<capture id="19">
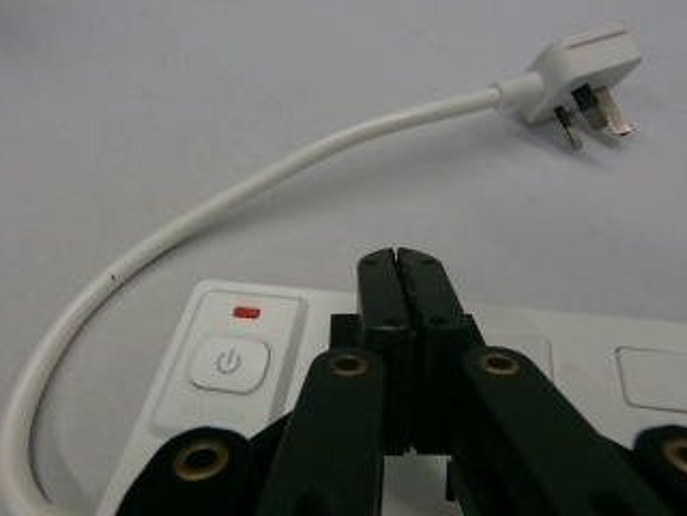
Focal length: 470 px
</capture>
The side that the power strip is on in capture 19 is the right.
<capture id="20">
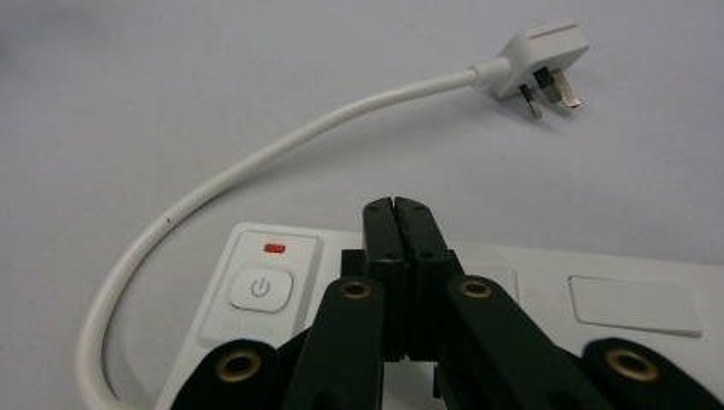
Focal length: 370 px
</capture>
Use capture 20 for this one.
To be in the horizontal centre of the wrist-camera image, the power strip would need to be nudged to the left.
